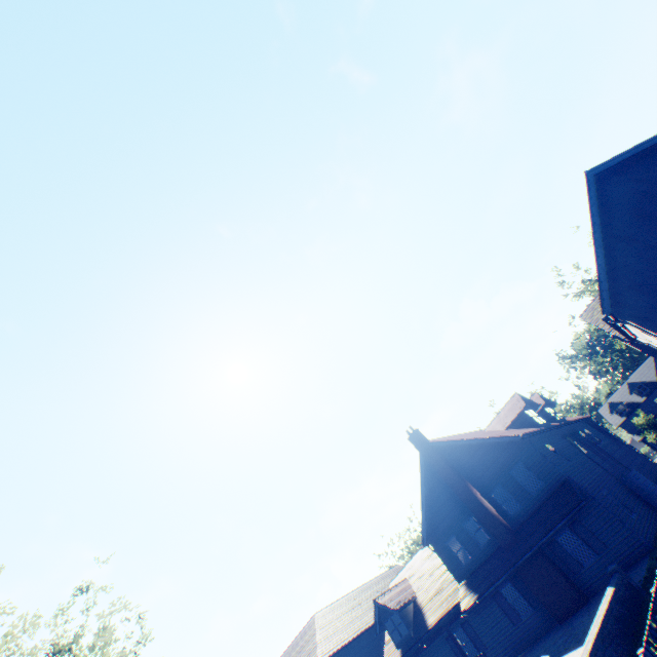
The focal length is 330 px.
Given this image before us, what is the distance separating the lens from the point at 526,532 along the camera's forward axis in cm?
1861

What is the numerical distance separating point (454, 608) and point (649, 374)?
6728cm

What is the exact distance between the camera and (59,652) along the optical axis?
23.7 meters

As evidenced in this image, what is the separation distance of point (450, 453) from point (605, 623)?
13.0 meters

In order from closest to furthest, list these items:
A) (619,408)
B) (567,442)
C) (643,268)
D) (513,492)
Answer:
(643,268), (513,492), (567,442), (619,408)

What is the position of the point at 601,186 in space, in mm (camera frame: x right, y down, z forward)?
(12925, -6742, 15578)

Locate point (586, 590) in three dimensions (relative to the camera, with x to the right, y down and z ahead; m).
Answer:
(13.24, 13.45, 16.84)

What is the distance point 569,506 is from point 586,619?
4.50 metres

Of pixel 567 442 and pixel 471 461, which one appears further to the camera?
pixel 567 442

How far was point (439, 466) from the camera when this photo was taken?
2275 centimetres

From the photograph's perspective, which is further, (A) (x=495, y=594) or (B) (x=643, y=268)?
(A) (x=495, y=594)

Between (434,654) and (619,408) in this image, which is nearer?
(434,654)

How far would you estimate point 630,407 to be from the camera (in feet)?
203

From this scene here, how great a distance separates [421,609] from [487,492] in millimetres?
11280

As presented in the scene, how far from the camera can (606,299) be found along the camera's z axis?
14531 mm

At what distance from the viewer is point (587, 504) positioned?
1722 centimetres

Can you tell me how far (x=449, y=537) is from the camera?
22.3m

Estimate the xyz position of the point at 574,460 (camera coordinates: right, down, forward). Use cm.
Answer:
(1562, 838, 2088)

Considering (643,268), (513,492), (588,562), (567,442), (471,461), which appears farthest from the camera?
(567,442)

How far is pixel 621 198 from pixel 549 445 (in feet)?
48.8

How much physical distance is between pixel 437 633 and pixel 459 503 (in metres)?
7.10

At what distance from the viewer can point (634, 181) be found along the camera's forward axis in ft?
48.2

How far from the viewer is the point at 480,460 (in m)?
21.4
